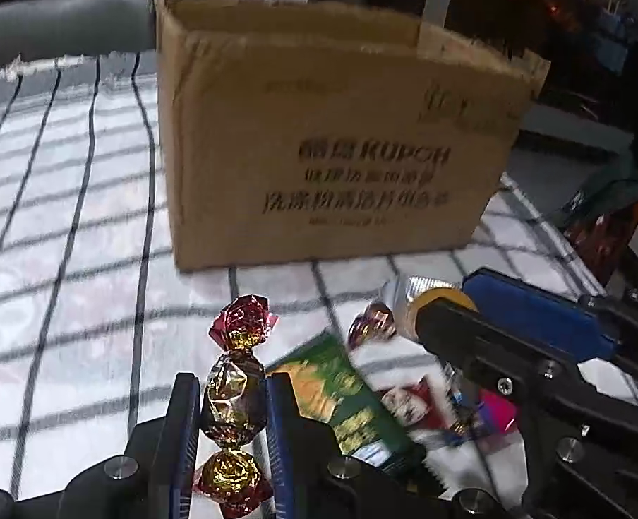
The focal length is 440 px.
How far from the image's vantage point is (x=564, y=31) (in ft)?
7.105

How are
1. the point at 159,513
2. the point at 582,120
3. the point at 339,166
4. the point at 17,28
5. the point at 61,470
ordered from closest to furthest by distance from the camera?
1. the point at 159,513
2. the point at 61,470
3. the point at 339,166
4. the point at 17,28
5. the point at 582,120

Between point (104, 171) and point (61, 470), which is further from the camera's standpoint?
point (104, 171)

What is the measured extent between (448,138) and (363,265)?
10.8 cm

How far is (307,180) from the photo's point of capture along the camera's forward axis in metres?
0.247

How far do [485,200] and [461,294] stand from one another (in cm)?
19.1

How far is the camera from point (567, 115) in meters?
2.430

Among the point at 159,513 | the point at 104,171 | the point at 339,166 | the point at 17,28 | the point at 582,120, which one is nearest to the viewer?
the point at 159,513

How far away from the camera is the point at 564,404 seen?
8.5 cm

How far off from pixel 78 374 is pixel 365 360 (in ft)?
0.533

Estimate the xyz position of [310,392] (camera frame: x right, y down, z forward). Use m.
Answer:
(-0.003, 0.063, 0.202)

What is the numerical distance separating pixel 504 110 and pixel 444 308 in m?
0.190

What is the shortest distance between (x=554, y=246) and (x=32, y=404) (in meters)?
0.448

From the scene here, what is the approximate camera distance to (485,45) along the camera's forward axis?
7.695ft

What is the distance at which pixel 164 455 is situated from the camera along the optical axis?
7.8 centimetres

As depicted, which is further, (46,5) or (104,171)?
(46,5)

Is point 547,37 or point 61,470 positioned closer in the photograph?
point 61,470

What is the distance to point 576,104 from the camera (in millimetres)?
2560

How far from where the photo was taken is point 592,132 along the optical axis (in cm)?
259.8

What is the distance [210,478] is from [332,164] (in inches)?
7.18

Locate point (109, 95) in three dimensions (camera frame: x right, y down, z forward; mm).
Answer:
(-250, -208, 464)

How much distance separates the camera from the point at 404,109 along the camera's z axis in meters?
0.233

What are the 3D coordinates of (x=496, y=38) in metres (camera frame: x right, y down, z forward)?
(1.177, -1.362, 2.320)
